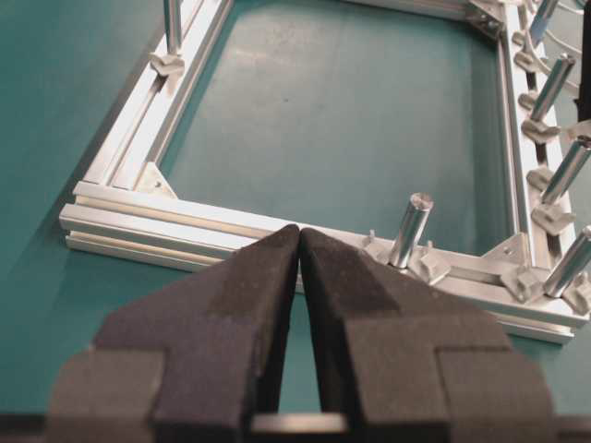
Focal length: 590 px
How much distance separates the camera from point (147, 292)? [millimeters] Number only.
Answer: 345
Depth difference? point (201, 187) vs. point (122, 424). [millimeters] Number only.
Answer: 334
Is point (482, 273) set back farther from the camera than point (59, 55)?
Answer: Nope
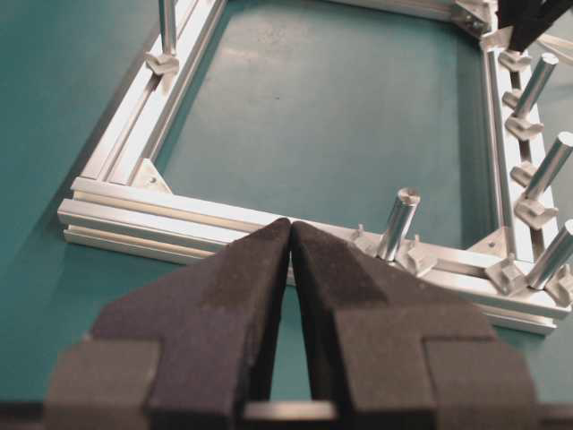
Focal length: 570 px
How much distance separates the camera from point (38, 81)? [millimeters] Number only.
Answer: 453
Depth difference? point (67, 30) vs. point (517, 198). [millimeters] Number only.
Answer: 116
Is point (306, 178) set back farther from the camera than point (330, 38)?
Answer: Nope
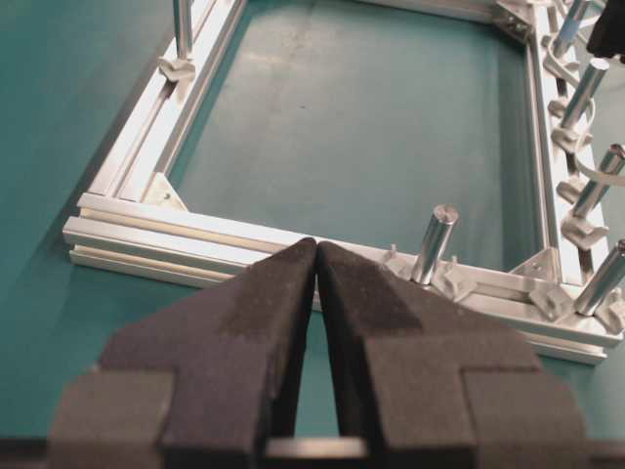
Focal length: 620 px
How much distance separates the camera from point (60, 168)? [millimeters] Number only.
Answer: 405
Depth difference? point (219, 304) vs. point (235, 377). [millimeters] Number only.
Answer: 23
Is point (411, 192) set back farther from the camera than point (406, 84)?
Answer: Nope
